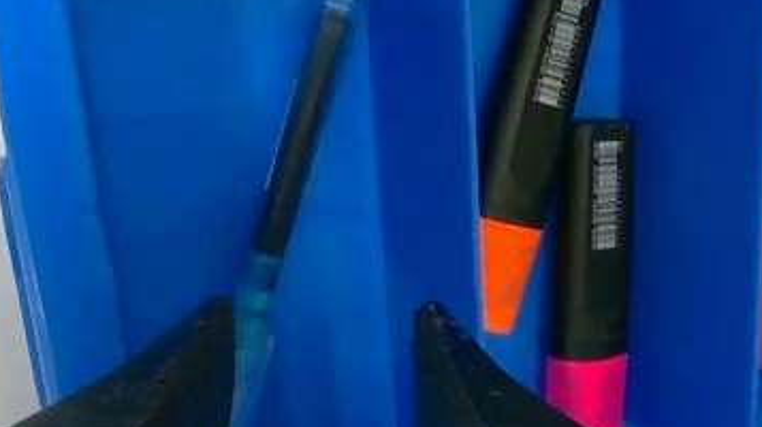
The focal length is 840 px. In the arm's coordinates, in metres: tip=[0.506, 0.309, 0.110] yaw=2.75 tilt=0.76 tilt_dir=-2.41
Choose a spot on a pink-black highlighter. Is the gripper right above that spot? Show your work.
Pink-black highlighter: at (588, 338)
Going straight down, the gripper lands at: (216, 222)
Error right in the picture ≈ 0.109 m
Error up in the picture ≈ -0.042 m
Picture right, in the arm's axes = (cos(yaw), sin(yaw)) = (cos(2.75), sin(2.75)) = (-0.924, 0.382)
Picture up, in the arm's axes = (-sin(yaw), cos(yaw)) = (-0.382, -0.924)
Move = error right × picture right + error up × picture up = 0.109 × (-0.924, 0.382) + (-0.042) × (-0.382, -0.924) = (-0.085, 0.080) m
New position = tip + move = (0.506, 0.309) + (-0.085, 0.080) = (0.421, 0.389) m
Length of the move = √((-0.085)² + 0.080²) = 0.117 m
Lined up (within 0.02 m)? 0.117 ≥ 0.02, so no
